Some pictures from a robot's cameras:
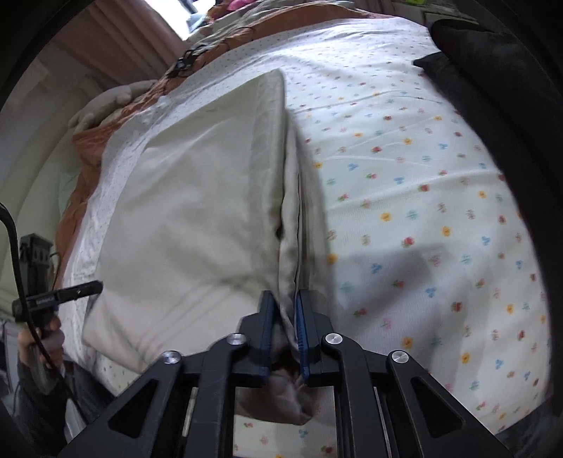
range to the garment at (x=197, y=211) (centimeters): 18.9
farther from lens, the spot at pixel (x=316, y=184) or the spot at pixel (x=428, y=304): spot at pixel (x=316, y=184)
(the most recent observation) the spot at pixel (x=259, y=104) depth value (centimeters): 18.5
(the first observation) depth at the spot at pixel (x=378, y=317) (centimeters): 11.9
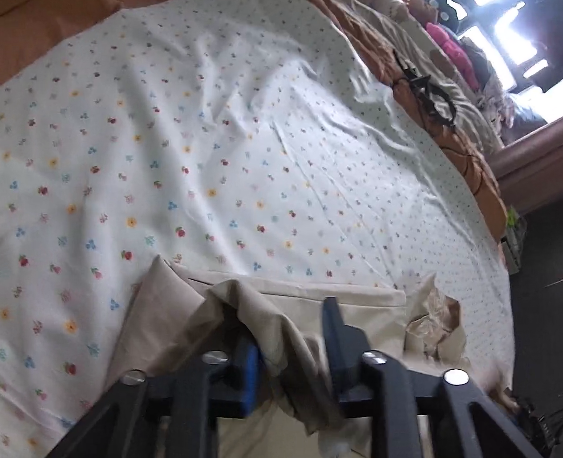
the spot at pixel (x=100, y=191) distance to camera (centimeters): 16.9
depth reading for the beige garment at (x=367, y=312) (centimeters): 26.4
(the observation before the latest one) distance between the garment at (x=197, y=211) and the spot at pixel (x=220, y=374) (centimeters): 15.9
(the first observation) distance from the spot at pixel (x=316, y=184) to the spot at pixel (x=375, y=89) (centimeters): 15.7
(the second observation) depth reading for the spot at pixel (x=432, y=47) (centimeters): 104.3
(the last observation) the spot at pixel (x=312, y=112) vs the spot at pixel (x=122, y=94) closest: spot at pixel (x=122, y=94)
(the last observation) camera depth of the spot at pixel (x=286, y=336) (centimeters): 10.2
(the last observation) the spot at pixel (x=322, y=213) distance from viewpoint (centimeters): 31.0
